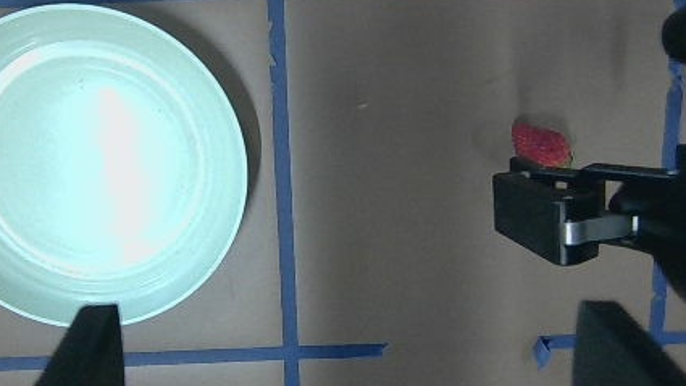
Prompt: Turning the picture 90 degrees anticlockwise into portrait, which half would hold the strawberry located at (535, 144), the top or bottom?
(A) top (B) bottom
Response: (A)

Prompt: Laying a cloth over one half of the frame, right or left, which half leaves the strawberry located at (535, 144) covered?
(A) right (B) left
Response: (A)

